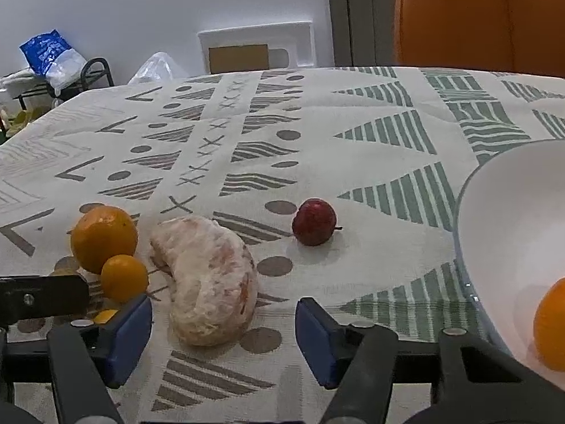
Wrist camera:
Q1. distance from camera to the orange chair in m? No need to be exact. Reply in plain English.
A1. 0.56 m, roughly.

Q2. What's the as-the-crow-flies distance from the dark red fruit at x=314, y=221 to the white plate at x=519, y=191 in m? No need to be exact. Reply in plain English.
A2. roughly 0.12 m

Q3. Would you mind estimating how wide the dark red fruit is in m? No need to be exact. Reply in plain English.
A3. Just about 0.02 m.

